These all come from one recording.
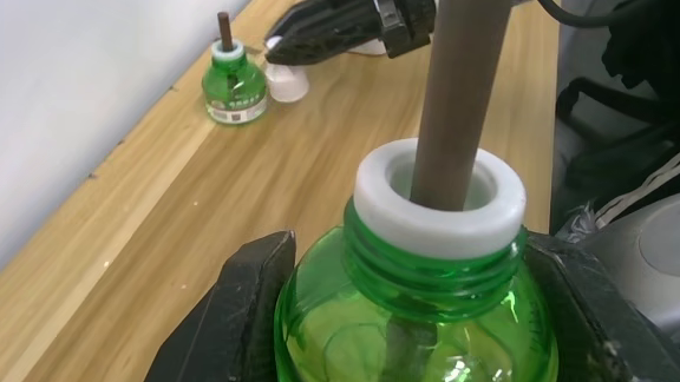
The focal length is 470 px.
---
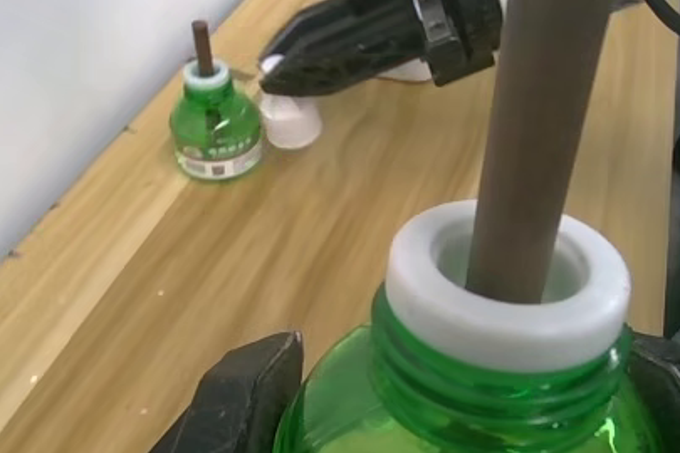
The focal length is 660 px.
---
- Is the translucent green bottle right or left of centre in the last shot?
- Left
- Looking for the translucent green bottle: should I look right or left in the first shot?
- Left
